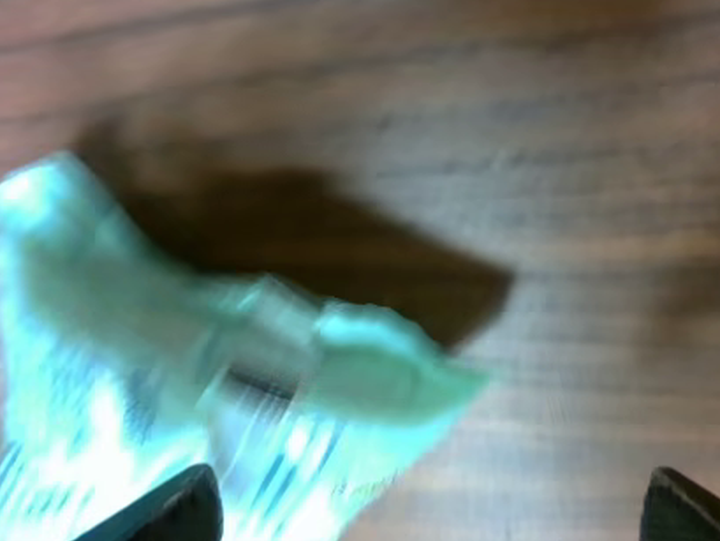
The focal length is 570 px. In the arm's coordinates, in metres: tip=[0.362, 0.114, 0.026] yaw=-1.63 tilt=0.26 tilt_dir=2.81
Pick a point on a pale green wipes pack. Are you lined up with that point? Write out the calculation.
Pale green wipes pack: at (176, 369)
Spot straight below the gripper: (434, 410)
Offset right in the image ≈ -0.044 m
Offset up in the image ≈ 0.014 m
Image right, in the arm's axes = (cos(yaw), sin(yaw)) = (cos(-1.63), sin(-1.63)) = (-0.059, -0.998)
Image up, in the arm's axes = (-sin(yaw), cos(yaw)) = (0.998, -0.059)
Move = offset right * image right + offset up * image up = -0.044 * (-0.059, -0.998) + 0.014 * (0.998, -0.059) = (0.017, 0.043) m
Target = tip + move = (0.362, 0.114) + (0.017, 0.043) = (0.379, 0.157) m
Distance to move = sqrt(0.017^2 + 0.043^2) = 0.046 m
Lined up (within 0.02 m)? 0.046 >= 0.02, so no
